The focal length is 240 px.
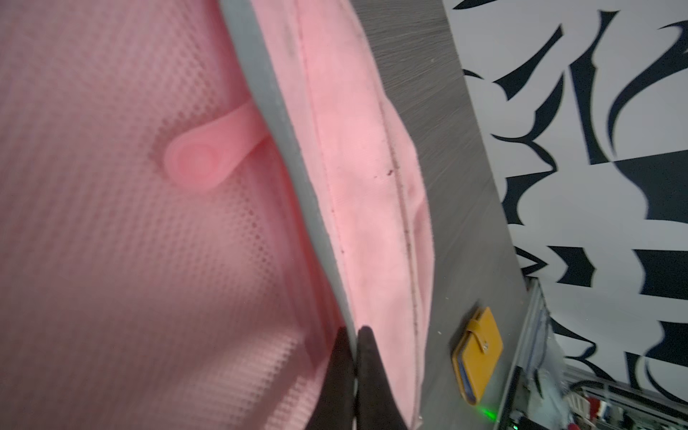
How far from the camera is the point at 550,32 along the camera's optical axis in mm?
379

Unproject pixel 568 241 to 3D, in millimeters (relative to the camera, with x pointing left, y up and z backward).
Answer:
(-449, -69, -499)

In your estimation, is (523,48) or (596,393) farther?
(596,393)

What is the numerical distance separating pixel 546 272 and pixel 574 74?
0.396 meters

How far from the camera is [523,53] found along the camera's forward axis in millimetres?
410

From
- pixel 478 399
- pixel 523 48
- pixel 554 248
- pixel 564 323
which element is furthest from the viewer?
pixel 564 323

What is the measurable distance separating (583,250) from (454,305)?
14.30 inches

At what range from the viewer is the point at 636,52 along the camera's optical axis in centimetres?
33.5

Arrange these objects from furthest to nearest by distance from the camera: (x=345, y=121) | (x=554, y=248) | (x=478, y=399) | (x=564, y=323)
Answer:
(x=564, y=323) > (x=554, y=248) > (x=478, y=399) > (x=345, y=121)

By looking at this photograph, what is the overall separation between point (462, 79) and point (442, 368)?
1.374ft

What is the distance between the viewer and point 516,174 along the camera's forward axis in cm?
50.4

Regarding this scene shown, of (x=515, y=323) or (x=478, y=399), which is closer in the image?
(x=478, y=399)

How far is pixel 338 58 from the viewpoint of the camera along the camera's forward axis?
9.7 cm

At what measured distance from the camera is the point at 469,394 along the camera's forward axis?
1.020 feet

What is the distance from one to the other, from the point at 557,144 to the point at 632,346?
0.456m

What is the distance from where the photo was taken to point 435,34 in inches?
14.52

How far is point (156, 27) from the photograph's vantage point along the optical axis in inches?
2.19

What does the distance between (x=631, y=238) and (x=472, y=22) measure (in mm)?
462

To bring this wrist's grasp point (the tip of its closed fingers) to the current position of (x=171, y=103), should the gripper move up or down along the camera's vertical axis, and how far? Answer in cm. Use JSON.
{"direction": "up", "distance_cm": 7.4}

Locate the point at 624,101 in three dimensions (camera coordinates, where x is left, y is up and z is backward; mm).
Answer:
(-411, 147, -362)

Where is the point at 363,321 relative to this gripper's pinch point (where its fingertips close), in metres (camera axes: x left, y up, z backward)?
(-0.006, 0.004, -0.012)

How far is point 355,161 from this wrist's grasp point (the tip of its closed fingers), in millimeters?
69

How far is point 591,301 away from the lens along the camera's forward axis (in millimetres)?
526

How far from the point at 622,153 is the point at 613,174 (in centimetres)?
3.6

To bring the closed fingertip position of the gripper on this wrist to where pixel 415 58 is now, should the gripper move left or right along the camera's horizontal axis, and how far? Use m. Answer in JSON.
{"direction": "right", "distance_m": 0.088}

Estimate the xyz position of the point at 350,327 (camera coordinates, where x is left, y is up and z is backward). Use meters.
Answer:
(0.000, -0.040, -0.084)

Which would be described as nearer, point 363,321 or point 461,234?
point 363,321
